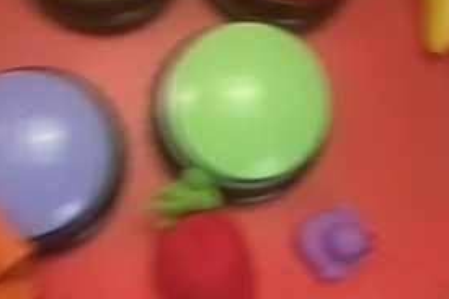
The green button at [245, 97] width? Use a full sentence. The true width of the green button at [245, 97] is 7.7 cm.
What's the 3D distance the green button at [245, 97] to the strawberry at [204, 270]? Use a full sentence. The strawberry at [204, 270] lies at a distance from the green button at [245, 97] of about 7.7 cm.
